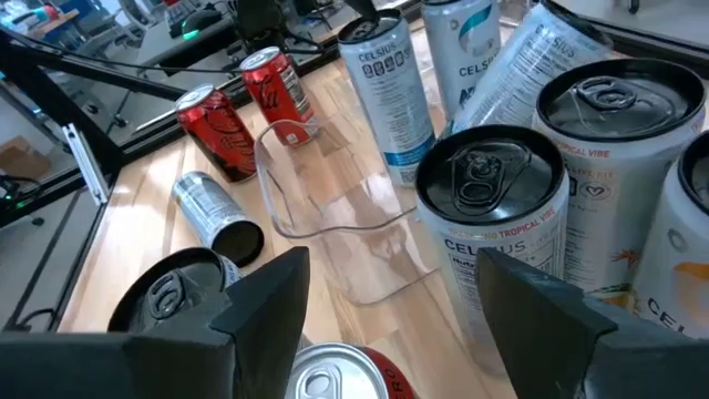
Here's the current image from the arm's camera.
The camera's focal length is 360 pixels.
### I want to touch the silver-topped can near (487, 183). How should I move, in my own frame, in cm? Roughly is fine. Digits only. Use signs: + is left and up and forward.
(-4, +2, +3)

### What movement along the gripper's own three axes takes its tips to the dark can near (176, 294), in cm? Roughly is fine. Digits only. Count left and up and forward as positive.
(+9, -3, +3)

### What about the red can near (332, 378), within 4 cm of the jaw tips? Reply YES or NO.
NO

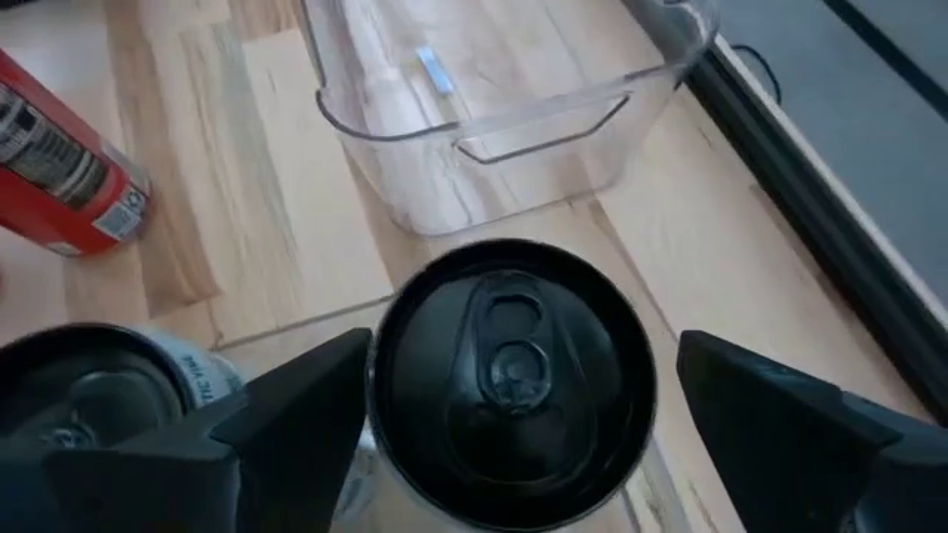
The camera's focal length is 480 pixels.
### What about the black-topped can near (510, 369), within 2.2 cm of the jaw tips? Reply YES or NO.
YES

